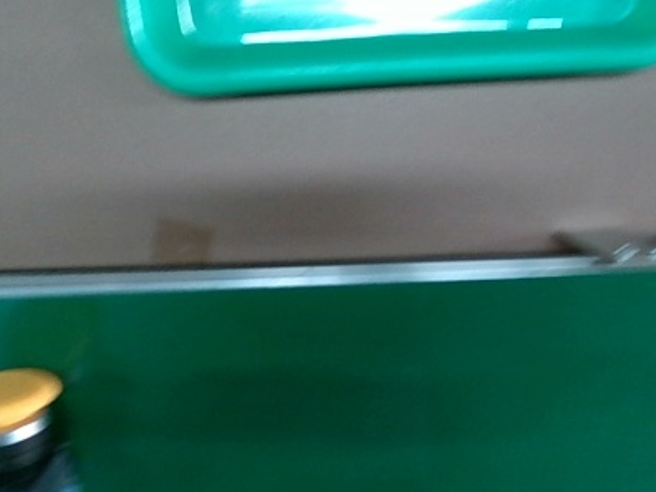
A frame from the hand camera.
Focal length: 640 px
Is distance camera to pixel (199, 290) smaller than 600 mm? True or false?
True

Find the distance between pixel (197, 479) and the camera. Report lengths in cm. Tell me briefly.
The estimated depth of pixel (197, 479) from the camera is 28.0 cm.

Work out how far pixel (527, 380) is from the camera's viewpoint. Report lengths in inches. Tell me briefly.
Measured from the camera, pixel (527, 380) is 10.5 in away.

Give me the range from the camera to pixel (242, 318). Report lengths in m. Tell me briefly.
Pixel (242, 318) lies at roughly 0.264 m from the camera.

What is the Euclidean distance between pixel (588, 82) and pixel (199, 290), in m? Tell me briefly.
The real-world distance between pixel (588, 82) and pixel (199, 290) is approximately 0.206 m.

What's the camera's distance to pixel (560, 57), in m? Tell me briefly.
The range from the camera to pixel (560, 57) is 0.284 m.

